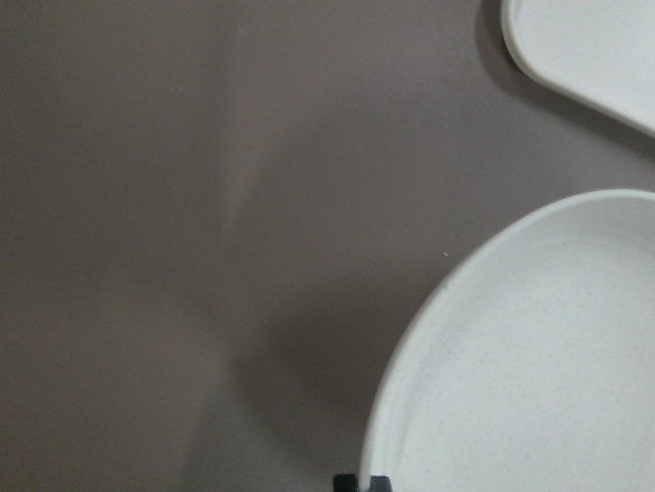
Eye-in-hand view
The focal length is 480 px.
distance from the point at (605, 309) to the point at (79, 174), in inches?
8.4 inches
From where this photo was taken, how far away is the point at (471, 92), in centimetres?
22.5 centimetres
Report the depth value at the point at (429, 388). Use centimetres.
17.0 centimetres
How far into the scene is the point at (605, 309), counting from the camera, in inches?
7.6 inches
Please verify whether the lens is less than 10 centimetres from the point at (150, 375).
no
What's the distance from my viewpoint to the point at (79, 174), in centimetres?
17.7 centimetres
